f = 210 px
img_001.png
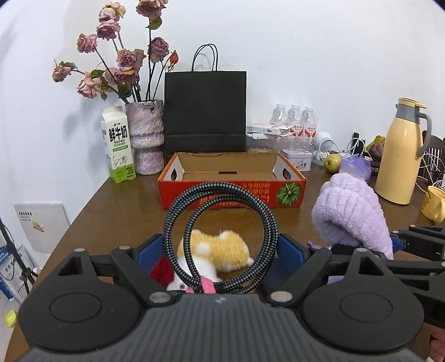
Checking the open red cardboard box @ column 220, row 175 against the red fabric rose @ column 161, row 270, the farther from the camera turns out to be the open red cardboard box.
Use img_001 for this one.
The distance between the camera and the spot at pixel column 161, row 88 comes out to 65.6 centimeters.
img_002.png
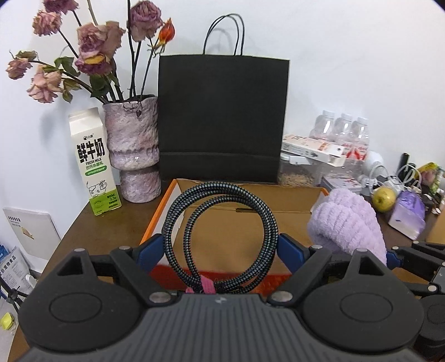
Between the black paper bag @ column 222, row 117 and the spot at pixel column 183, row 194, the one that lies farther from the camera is the black paper bag @ column 222, row 117.
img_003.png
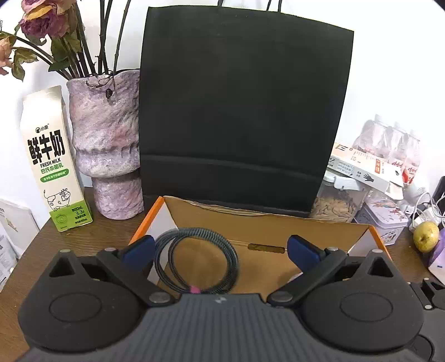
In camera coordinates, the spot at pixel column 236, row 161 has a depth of 26.2 centimeters.
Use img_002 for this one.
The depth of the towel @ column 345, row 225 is 13.6 centimeters.
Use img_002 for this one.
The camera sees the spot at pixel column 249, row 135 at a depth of 40.0 centimeters.
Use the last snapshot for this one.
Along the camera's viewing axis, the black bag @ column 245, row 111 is 22.9 centimeters out.
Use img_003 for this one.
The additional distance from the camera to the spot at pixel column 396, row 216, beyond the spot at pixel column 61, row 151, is 6.5 centimeters.
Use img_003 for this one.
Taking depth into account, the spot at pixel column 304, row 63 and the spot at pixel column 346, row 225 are 22.8 centimeters apart.
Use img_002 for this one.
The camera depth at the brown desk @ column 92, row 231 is 37.2 centimeters.
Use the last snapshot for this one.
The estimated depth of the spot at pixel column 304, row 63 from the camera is 19.0 centimeters.
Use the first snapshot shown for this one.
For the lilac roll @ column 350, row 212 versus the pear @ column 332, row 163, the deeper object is the pear.
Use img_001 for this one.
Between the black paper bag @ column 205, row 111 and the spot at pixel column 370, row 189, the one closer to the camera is the spot at pixel column 370, row 189.
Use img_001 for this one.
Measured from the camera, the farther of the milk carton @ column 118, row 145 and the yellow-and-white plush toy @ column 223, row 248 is the milk carton.
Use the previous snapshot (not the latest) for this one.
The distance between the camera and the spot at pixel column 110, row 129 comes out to 37.3 centimeters.
